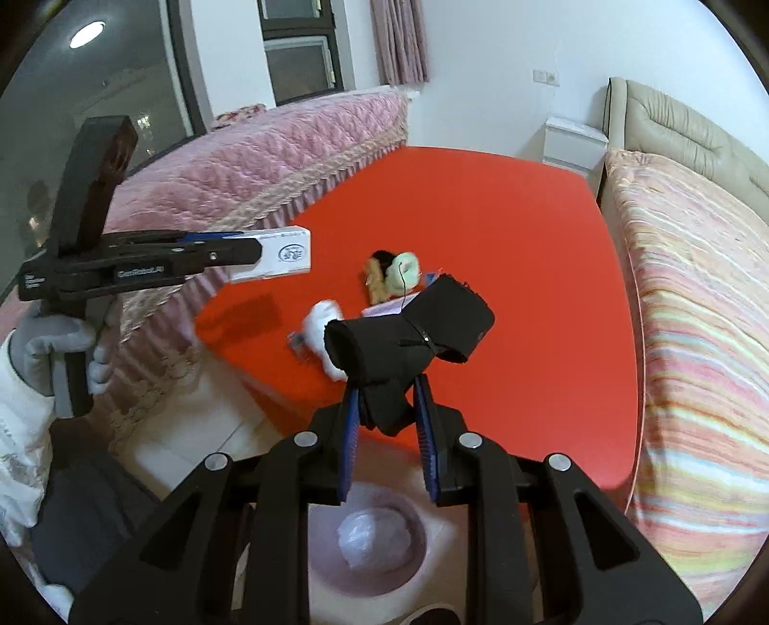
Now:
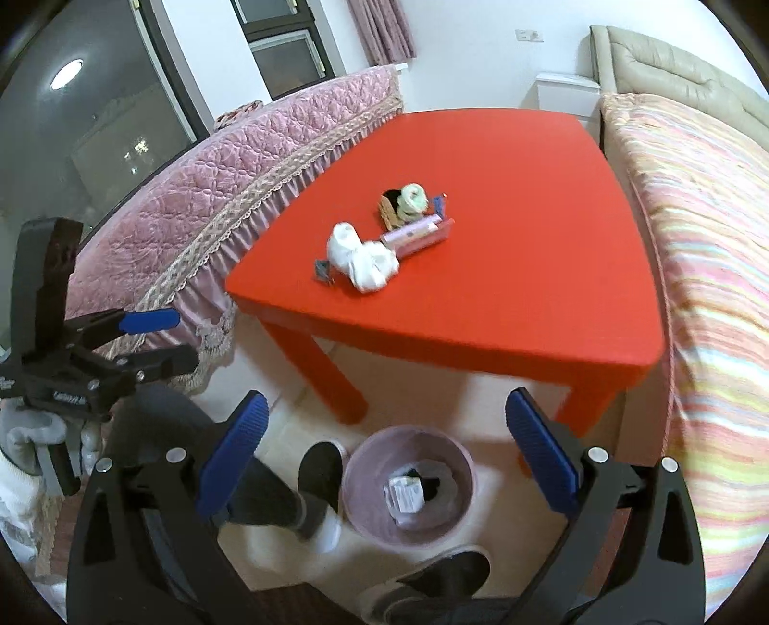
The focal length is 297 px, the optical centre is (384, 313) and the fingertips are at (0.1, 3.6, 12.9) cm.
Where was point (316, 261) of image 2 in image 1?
[290, 332]
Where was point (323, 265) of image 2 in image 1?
[297, 339]
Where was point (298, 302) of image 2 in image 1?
[267, 372]
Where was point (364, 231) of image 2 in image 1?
[345, 301]
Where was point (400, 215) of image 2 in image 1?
[387, 286]
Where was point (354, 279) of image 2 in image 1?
[328, 366]
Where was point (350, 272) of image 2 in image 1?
[325, 358]
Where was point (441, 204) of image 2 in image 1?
[434, 281]
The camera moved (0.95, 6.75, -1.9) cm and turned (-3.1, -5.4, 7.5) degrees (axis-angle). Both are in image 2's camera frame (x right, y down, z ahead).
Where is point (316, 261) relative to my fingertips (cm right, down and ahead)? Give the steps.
In image 1: (290, 332)
Lens distortion: small
With the camera's turn undone = (290, 332) rotated by (3.1, 5.4, -7.5) degrees = (322, 326)
Disparity in y = 326 - 261 = 65 px
Pixels from centre = 326 - 313 = 13 px
Depth = (focal length · move down - pixels from centre · move ahead) / disparity = (297 · 6.75 - 13 · (-1.9)) / 65 = (2004.75 - (-24.7)) / 65 = 2029.45 / 65 = 31.2 cm
Right of the camera ≈ -7.4 cm
Down from the camera ≈ -5.5 cm
Offset = (right, down, depth) - fingertips = (-7.4, -5.5, 31.2) - (0.1, 3.6, 12.9) = (-7.5, -9.1, 18.3) cm
Would the fingertips close on that exact spot? no
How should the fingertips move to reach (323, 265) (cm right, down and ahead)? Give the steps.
In image 1: (297, 339)
Lens distortion: small
With the camera's turn undone = (297, 339) rotated by (3.1, 5.4, -7.5) degrees = (330, 332)
Disparity in y = 332 - 265 = 67 px
Pixels from centre = 332 - 313 = 19 px
Depth = (focal length · move down - pixels from centre · move ahead) / disparity = (297 · 6.75 - 19 · (-1.9)) / 67 = (2004.75 - (-36.1)) / 67 = 2040.85 / 67 = 30.5 cm
Right of the camera ≈ -6.4 cm
Down from the camera ≈ -5.0 cm
Offset = (right, down, depth) - fingertips = (-6.4, -5.0, 30.5) - (0.1, 3.6, 12.9) = (-6.5, -8.6, 17.6) cm
Would the fingertips close on that exact spot? no
